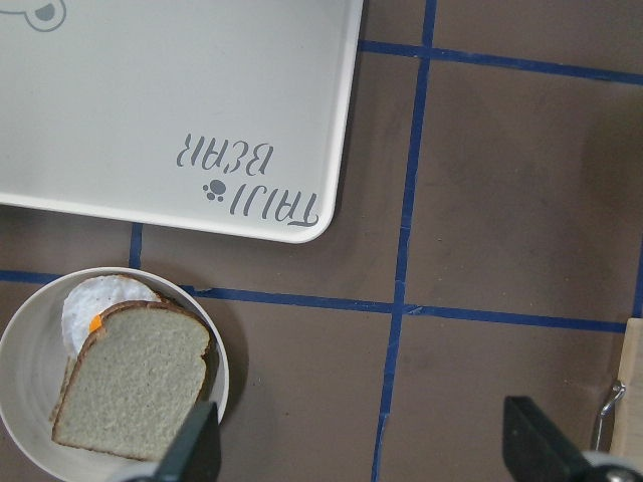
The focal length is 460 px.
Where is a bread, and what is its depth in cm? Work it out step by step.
Location: (137, 381)
Edge pixels: (104, 451), (172, 305)
Apparent size = √((172 - 104)² + (451 - 305)²) = 161 px
True size ≈ 14.3 cm
Depth = focal length · true size / apparent size = 460 · 14.3 / 161 = 40.9 cm
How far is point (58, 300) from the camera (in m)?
0.409
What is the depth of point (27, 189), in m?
0.413
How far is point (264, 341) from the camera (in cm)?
43.6
